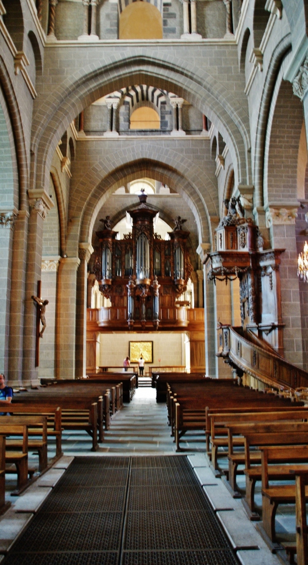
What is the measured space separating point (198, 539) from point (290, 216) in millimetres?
9363

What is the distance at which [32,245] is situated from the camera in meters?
11.6

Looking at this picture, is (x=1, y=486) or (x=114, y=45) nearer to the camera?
(x=1, y=486)

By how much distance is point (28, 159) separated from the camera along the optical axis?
11.8 metres

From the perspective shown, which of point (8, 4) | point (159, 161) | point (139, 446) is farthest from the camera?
point (159, 161)

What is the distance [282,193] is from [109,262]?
1148 cm

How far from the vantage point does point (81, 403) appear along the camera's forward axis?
270 inches

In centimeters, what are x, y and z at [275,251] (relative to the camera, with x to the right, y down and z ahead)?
(287, -73, 1095)

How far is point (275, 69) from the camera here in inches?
412

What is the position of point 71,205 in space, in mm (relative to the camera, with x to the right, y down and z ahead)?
(-3018, -2788, 16938)

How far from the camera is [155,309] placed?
838 inches

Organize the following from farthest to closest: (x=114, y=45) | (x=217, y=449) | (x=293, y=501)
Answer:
(x=114, y=45) > (x=217, y=449) > (x=293, y=501)

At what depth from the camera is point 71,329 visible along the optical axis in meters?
16.2

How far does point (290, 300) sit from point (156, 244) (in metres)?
12.0

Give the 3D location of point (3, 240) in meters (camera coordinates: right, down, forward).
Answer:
(-3.59, -0.99, 11.06)

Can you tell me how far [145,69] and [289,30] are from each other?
208 inches

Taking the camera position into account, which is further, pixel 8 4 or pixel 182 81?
pixel 182 81

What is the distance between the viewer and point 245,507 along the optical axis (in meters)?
3.69

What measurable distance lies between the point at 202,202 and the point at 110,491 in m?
14.2

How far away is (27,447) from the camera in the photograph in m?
4.33

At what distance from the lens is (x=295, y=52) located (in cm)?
701

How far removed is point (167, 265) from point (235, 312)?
717 cm

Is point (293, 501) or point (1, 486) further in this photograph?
point (1, 486)
